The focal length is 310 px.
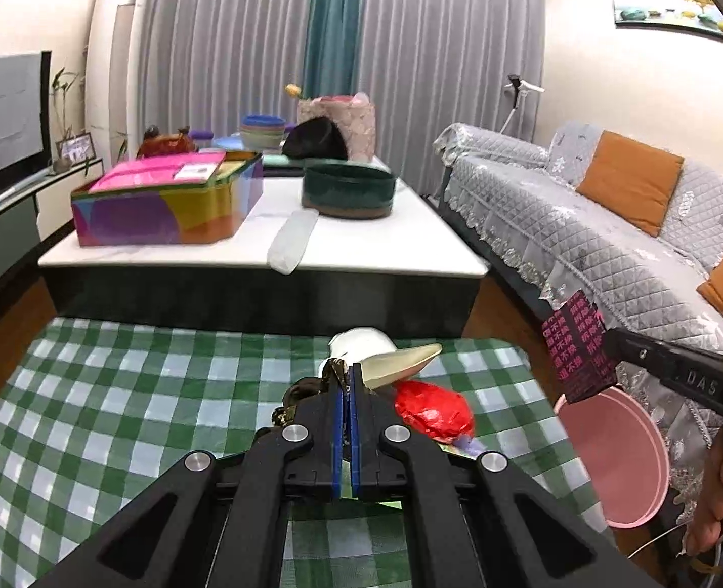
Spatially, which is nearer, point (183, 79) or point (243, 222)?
point (243, 222)

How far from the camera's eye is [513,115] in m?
1.79

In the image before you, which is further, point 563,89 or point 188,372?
point 563,89

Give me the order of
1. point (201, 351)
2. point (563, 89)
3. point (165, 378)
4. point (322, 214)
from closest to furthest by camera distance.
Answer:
point (165, 378)
point (201, 351)
point (322, 214)
point (563, 89)

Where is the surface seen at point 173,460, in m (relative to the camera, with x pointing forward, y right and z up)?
(0.206, -0.162, -0.146)

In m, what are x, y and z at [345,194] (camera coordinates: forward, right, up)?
(0.414, -0.021, 0.137)

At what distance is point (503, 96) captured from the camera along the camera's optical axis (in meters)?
1.81

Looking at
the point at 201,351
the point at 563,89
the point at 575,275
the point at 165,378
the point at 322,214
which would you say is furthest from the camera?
the point at 563,89

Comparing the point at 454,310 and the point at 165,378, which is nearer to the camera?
the point at 165,378

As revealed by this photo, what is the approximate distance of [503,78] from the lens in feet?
5.67

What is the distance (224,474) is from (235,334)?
30.1 centimetres

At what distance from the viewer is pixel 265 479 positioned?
59mm

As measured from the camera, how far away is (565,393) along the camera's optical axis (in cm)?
19.9

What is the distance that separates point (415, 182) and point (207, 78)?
1676mm

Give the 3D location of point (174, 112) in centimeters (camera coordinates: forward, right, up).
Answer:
(159.1, -127.4, 125.7)

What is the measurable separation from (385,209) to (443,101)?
1.94 meters

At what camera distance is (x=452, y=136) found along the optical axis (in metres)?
1.55

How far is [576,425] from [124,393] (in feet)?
2.12

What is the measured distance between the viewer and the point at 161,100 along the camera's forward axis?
4.981 feet

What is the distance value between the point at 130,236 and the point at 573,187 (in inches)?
70.69

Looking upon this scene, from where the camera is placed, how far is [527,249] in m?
0.96

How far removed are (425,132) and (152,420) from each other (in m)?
2.24

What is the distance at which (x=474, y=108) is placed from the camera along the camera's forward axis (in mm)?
1884
